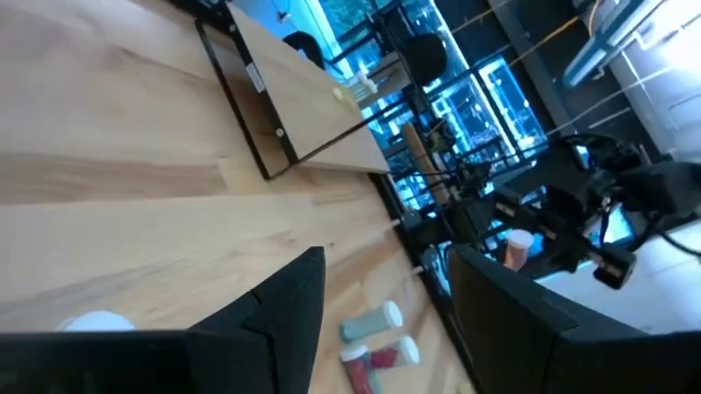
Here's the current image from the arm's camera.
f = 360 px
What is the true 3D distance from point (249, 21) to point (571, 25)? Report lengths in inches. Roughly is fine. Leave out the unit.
141
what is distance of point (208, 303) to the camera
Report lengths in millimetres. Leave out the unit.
240
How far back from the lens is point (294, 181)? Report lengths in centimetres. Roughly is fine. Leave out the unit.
43
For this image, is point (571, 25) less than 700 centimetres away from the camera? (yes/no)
Yes
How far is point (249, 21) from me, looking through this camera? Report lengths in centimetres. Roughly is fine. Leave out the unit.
42
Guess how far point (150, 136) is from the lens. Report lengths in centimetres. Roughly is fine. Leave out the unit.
26
